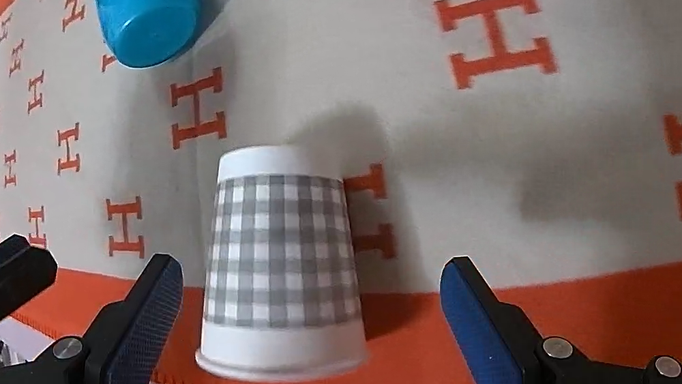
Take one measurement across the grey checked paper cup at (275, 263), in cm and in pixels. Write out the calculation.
Actual span ≈ 5.8 cm
Edges: (208, 263), (354, 263)
Span in the image = 354 - 208 = 146 px
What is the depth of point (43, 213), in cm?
36.0
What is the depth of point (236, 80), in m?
0.237
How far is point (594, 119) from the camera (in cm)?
14.2
